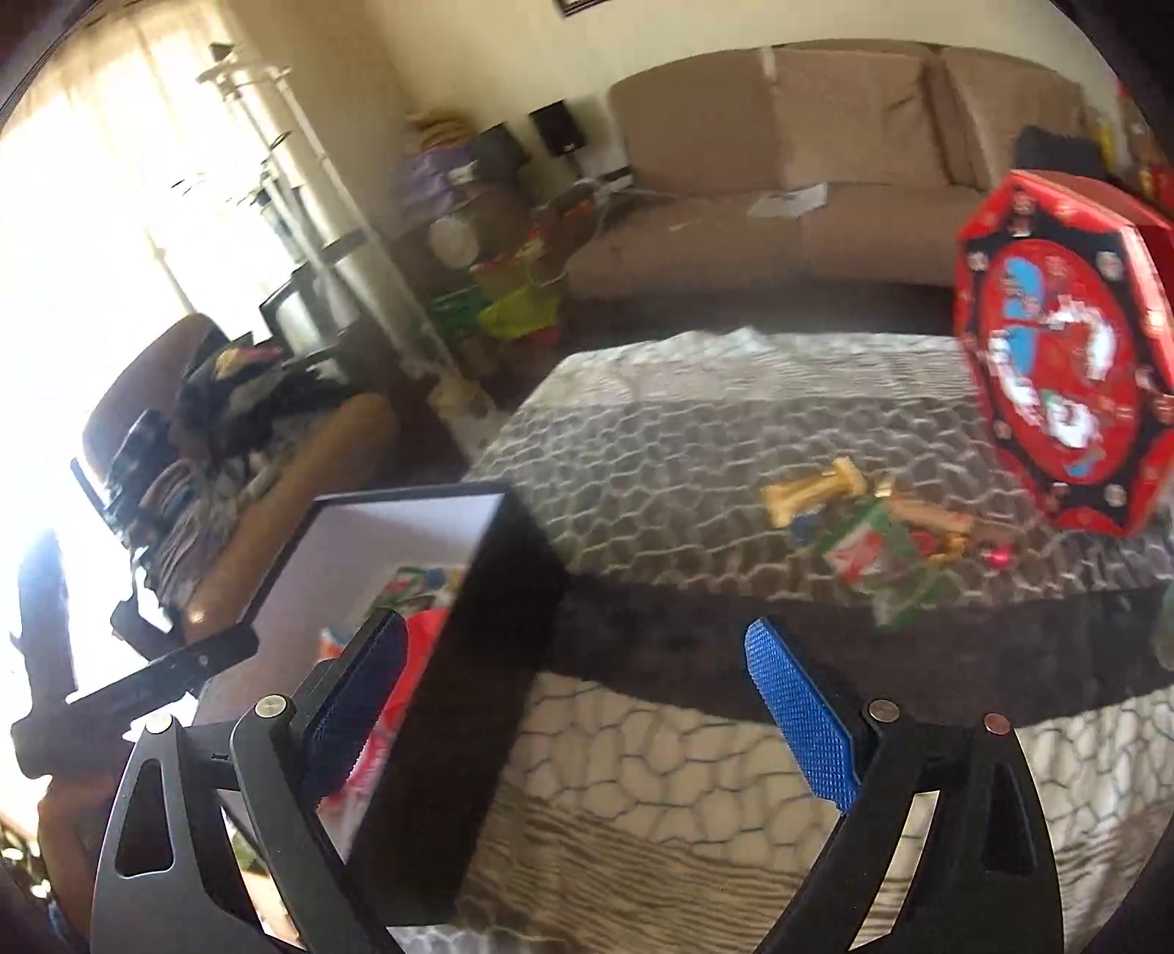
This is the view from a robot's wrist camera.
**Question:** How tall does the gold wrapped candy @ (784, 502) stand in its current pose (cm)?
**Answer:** 1.6 cm

